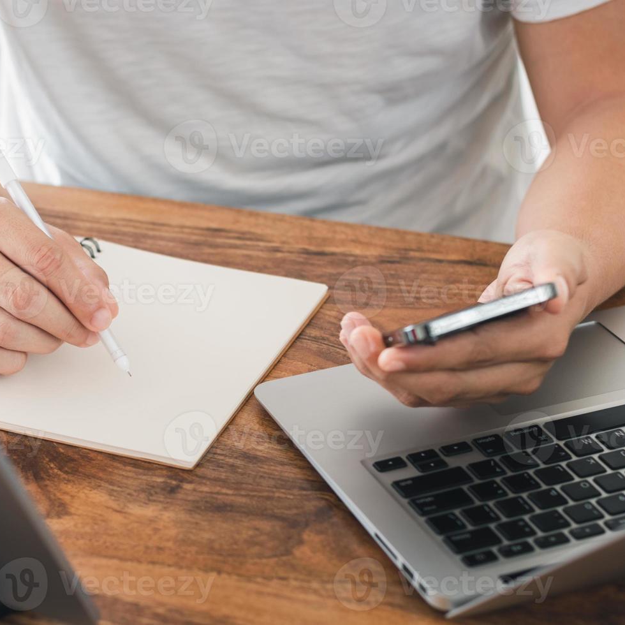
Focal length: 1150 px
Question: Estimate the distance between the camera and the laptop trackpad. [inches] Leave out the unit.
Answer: 24.6

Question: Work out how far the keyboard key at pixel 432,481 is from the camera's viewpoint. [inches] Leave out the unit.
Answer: 21.5

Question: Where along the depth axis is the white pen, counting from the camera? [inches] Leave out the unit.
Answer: 26.2

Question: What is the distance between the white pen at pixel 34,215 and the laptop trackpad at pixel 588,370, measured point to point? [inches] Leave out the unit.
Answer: 12.8

